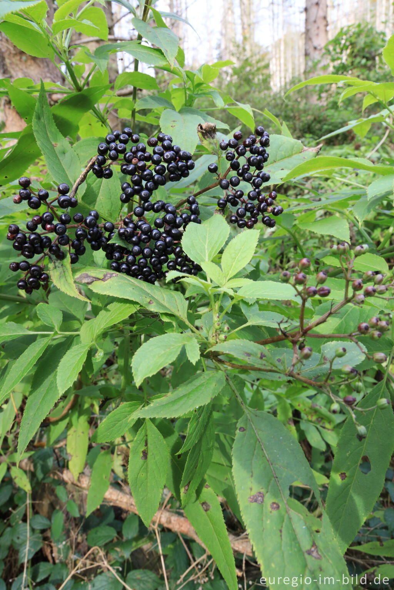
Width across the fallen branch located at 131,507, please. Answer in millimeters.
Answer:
30 mm
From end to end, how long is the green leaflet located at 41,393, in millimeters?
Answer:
80 mm
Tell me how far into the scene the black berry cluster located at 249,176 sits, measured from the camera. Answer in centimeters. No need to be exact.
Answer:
31 cm
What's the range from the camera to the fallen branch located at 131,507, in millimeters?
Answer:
614 mm
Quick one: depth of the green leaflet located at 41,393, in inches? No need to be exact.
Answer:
11 in
